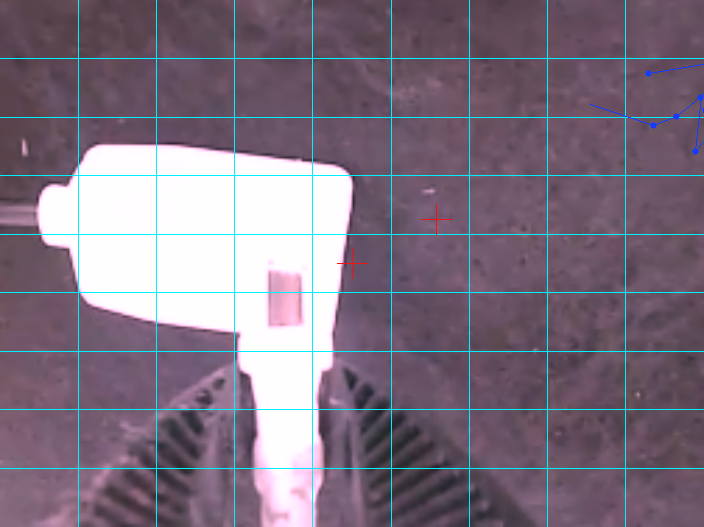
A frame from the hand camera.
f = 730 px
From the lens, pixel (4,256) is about 15.4 centimeters away.
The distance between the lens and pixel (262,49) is 12.2 centimeters.
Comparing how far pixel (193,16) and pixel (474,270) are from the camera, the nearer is pixel (193,16).
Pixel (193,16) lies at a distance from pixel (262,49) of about 1.2 centimeters.
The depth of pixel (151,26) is 12.3 centimeters.
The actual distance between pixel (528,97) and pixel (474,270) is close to 3.5 centimeters.
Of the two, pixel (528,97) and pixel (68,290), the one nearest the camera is pixel (528,97).
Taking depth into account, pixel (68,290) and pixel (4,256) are 1.5 centimeters apart.
